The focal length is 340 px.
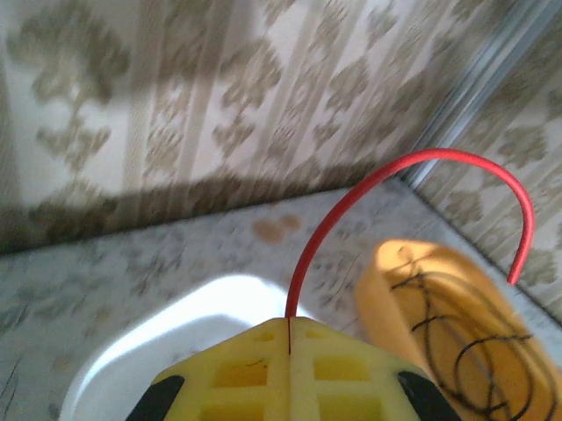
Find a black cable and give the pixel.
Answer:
(457, 350)

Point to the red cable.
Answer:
(421, 154)

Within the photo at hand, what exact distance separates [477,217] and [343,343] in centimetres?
62.2

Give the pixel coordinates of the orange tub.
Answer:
(395,290)

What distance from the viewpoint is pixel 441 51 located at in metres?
0.46

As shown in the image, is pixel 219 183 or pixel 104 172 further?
pixel 219 183

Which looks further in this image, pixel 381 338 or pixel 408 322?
pixel 408 322

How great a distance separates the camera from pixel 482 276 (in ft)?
1.27

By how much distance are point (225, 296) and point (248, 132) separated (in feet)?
0.57

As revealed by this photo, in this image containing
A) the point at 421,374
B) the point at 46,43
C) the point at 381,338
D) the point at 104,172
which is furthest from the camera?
the point at 381,338

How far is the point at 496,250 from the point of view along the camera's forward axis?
1.928 feet

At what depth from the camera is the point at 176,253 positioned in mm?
333

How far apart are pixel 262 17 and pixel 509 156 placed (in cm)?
47.8

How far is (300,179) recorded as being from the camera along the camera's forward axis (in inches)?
19.00

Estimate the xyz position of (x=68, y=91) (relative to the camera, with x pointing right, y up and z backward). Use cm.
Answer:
(-14.5, 8.0, -22.8)

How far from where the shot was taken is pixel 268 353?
0.07 meters

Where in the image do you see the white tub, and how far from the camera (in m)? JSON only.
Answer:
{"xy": [201, 316], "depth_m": 0.262}

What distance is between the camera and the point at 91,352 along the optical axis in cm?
24.3

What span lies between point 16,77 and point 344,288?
1.105 ft

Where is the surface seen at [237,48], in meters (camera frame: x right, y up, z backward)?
(-0.038, 0.133, -0.279)

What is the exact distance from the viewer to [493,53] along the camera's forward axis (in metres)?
0.52
